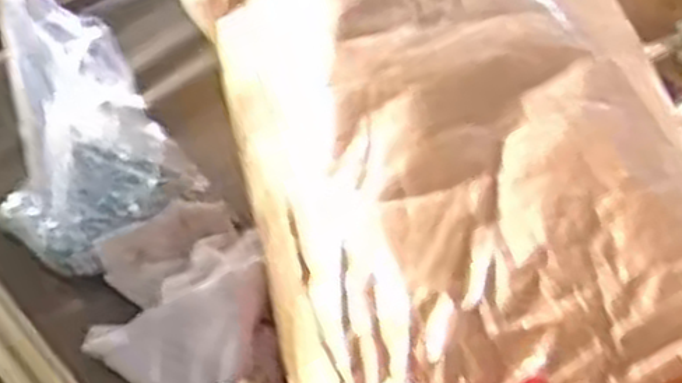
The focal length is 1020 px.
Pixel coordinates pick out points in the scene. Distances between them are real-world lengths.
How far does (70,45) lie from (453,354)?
44.1 cm

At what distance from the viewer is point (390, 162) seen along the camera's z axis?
75.2 cm

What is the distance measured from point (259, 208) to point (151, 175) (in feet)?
0.424

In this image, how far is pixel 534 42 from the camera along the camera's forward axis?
2.668 ft

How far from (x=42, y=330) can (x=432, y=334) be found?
16.30 inches

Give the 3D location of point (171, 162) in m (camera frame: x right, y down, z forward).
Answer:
(-0.157, -0.027, 0.978)

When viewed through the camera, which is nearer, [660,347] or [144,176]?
[660,347]

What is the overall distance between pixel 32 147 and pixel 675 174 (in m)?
0.545

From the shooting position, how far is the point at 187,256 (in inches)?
36.86

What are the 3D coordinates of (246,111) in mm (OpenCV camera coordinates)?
(-83, -72, 933)

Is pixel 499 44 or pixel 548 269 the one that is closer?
pixel 548 269

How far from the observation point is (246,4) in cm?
97.2

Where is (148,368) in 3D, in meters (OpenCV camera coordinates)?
(-0.159, 0.148, 0.873)

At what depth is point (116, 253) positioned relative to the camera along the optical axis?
92.7cm

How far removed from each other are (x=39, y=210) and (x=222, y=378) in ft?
0.742

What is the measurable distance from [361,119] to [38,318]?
0.361 metres

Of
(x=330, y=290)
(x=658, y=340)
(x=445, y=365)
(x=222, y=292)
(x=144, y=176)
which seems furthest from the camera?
(x=144, y=176)

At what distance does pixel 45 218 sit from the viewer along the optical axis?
0.935 m

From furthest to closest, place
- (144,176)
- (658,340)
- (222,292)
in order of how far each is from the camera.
(144,176)
(222,292)
(658,340)

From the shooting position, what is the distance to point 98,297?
0.964 meters

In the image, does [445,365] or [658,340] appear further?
[445,365]

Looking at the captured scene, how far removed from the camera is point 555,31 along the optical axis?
0.831 meters

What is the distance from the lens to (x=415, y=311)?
0.681m
